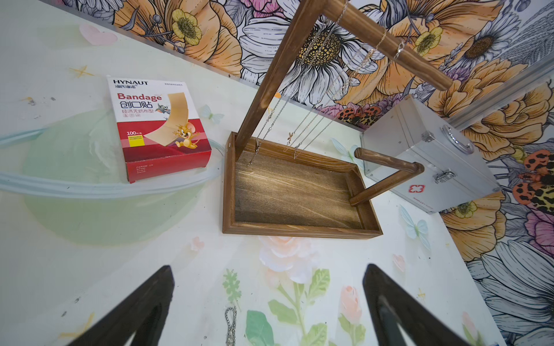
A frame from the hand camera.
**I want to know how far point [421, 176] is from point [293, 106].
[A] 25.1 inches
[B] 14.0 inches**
B

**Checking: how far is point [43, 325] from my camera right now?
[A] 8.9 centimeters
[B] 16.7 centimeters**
B

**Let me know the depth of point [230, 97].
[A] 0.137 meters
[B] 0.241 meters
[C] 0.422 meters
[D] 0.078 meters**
C

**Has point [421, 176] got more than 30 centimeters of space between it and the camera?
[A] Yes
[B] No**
A

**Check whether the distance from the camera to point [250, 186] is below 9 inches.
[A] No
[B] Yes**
A

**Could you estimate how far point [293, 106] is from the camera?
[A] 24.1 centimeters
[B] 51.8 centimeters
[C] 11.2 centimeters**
B

